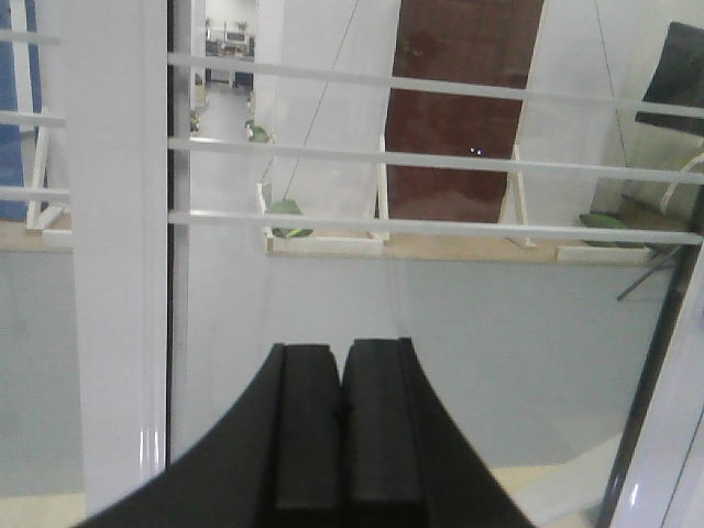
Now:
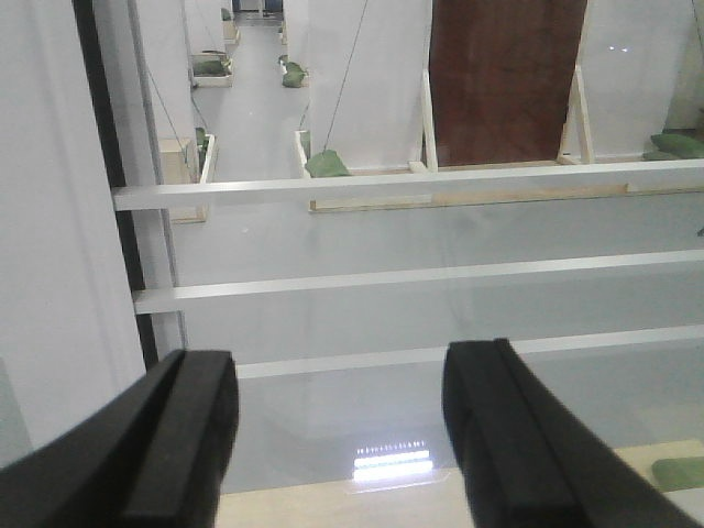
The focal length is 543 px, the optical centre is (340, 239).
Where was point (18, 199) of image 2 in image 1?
[106, 45]
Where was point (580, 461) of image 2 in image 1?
on the gripper
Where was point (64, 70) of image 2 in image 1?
out of view
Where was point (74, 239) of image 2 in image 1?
[137, 80]
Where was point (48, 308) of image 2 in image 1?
[109, 131]
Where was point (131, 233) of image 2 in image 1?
[173, 89]
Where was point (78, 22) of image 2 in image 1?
out of view
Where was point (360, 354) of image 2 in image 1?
[322, 210]
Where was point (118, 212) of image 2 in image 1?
[169, 68]
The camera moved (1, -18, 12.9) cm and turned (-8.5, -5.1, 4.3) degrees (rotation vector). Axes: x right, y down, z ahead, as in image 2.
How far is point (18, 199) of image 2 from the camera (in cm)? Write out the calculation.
Same point in image 1: (106, 45)
Lens distortion: small
With the camera's turn undone = (106, 45) rotated by (8.5, 5.1, -4.3) degrees = (131, -25)
Disparity in y = -25 − 199 = -224 px
Pixels from centre = -25 − 239 = -264 px
Depth = (focal length × move down − pixels from centre × move ahead) ÷ disparity = (543 × (-18) − (-264) × 12.9) ÷ (-224) = (-9774 − (-3405.6)) ÷ (-224) = -6368.4 ÷ (-224) = 28.4 cm
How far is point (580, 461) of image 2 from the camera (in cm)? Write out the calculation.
Same point in image 1: it moves with the camera, so can't triangulate
Depth ≈ 7.8 cm
